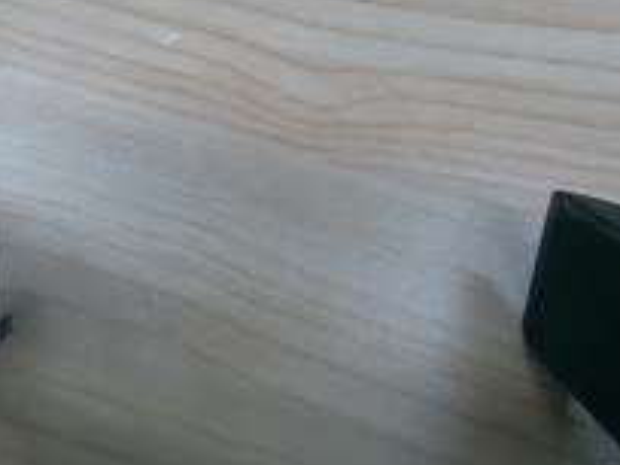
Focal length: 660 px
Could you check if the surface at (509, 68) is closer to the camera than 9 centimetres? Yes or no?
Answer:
no
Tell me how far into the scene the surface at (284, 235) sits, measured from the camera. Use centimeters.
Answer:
11.0
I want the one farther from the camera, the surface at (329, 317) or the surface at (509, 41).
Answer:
surface at (509, 41)
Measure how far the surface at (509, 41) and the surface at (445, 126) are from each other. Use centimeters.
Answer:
2.5
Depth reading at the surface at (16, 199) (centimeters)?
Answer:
10.5
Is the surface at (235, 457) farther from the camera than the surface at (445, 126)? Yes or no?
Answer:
no
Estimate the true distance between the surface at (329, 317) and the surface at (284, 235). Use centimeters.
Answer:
1.5
